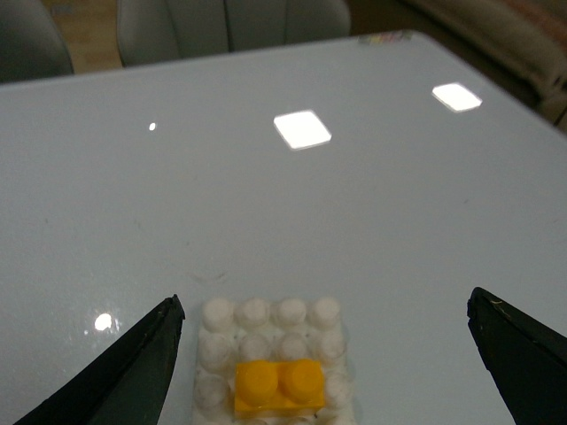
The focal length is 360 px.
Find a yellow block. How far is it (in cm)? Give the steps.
Position in the image: (284, 389)
Edges: (235, 390), (323, 386)
Span in the image = sqrt((323 - 235)**2 + (390 - 386)**2) = 88 px
Real span ~ 5.8 cm
Distance = focal length * real span / span in the image = 360 * 5.8 / 88 = 23.7 cm
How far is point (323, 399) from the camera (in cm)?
23.6
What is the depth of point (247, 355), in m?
0.267
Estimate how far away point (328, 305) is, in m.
0.300
